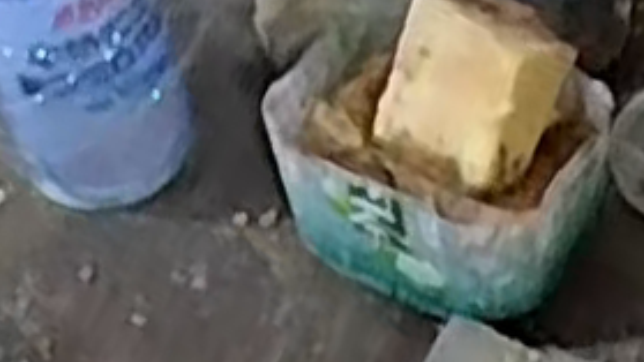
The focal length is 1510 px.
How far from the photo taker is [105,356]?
518 millimetres

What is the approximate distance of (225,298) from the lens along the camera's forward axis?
52.6 centimetres

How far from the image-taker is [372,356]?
1.661 feet

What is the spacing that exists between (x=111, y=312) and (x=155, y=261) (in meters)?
0.024

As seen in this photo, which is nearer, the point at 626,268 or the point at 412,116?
the point at 412,116

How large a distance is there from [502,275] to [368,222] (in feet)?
0.148

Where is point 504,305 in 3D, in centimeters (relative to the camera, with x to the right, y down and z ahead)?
(5.7, 3.9, 47.2)

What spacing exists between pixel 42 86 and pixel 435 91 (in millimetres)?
132

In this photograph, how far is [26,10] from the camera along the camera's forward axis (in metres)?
0.472

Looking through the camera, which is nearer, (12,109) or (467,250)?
(467,250)

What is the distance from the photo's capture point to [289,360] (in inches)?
20.02

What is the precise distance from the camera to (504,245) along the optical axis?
1.479 feet

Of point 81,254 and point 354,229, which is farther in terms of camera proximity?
point 81,254

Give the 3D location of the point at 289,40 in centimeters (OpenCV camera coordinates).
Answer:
(-1.2, -5.3, 57.1)

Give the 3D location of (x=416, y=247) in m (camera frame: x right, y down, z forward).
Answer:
(0.029, 0.021, 0.465)

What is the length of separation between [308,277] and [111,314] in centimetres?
6.9

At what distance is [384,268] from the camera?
487 mm

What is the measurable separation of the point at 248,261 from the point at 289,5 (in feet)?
0.343

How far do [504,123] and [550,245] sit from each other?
0.042 m

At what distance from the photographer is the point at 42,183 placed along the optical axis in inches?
21.38

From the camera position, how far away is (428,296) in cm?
48.3
